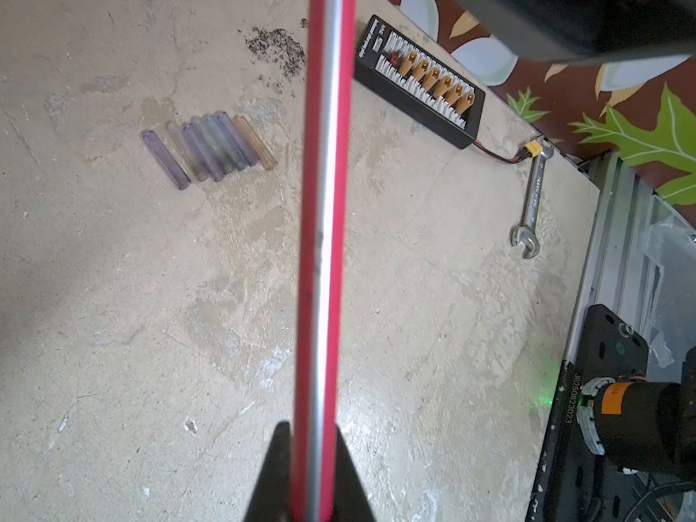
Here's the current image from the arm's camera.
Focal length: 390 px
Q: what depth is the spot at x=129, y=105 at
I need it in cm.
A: 26.8
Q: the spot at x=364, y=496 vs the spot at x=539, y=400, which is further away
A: spot at x=539, y=400
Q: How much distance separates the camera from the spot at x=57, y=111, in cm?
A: 24.5
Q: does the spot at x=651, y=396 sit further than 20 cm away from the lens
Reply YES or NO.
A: YES
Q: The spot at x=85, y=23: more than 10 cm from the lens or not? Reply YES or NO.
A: YES
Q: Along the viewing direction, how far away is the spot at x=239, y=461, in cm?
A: 24.8
